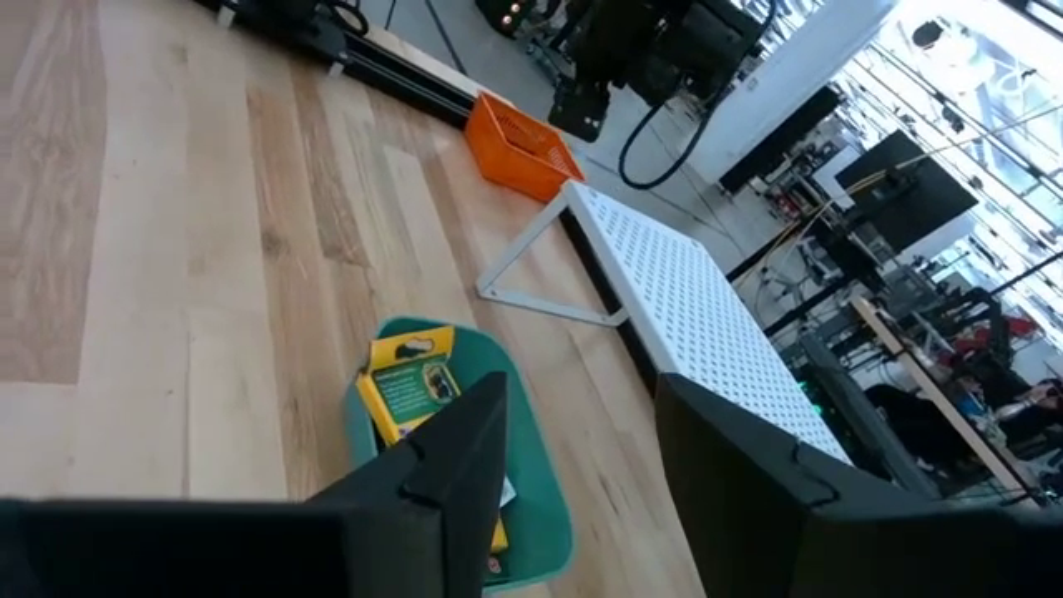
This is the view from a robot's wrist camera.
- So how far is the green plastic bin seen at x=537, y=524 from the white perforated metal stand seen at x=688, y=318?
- 190 millimetres.
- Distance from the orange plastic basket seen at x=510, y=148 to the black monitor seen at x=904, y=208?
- 3166 millimetres.
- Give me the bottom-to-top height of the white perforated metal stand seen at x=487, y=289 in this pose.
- 114 millimetres.
